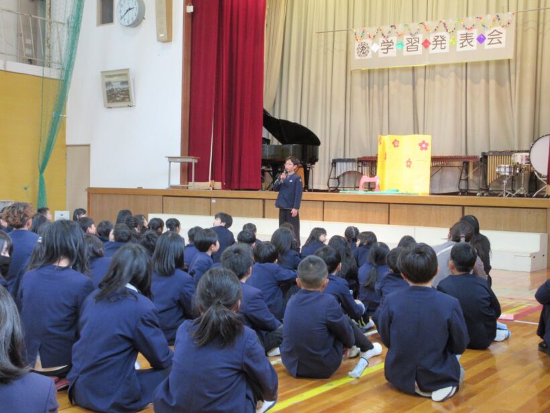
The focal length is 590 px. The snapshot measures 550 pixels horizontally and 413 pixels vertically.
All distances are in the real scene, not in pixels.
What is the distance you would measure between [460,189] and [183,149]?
514cm

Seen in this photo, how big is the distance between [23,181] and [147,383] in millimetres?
9158

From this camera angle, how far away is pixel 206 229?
4207 millimetres

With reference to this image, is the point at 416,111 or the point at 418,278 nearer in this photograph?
the point at 418,278

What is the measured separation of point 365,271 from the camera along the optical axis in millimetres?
4172

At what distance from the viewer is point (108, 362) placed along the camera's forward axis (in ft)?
8.13

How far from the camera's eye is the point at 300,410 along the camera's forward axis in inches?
107

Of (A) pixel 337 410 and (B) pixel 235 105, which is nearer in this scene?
(A) pixel 337 410

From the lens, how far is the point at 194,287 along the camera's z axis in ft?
11.1

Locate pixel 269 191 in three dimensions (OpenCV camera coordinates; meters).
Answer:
(-0.09, -0.23, 9.29)

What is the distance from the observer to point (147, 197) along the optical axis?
10289 millimetres

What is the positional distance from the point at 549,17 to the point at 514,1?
28.3 inches

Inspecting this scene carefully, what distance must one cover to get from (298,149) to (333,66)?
113 inches

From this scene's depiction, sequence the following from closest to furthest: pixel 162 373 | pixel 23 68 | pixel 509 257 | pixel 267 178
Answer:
pixel 162 373, pixel 509 257, pixel 23 68, pixel 267 178

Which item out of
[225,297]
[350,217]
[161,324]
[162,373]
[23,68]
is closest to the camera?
[225,297]

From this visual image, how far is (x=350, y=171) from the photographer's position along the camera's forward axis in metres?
12.2

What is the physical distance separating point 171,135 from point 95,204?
77.7 inches

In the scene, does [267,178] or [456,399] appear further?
[267,178]

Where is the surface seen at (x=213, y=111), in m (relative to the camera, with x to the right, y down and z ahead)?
(-1.09, -1.70, 10.50)

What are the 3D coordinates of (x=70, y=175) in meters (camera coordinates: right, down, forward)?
(-4.09, -0.62, 11.77)

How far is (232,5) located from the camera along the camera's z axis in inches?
417

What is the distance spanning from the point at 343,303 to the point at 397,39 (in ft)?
29.2

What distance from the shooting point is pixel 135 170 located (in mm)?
10953
